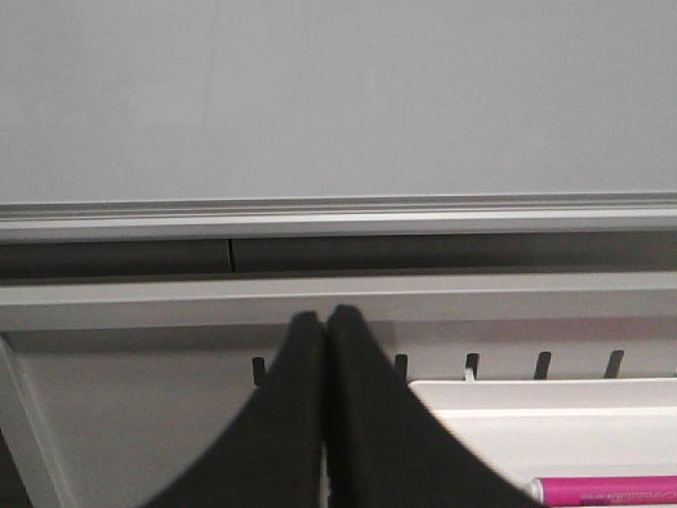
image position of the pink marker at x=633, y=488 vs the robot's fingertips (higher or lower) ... lower
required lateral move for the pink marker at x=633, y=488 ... right
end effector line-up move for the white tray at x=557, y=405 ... 0.137 metres to the right and 0.181 metres down
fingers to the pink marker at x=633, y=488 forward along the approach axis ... 0.151 metres
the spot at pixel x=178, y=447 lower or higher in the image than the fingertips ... lower
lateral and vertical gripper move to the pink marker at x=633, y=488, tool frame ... 0.159 metres to the right and 0.190 metres down
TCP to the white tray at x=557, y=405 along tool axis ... 0.204 metres
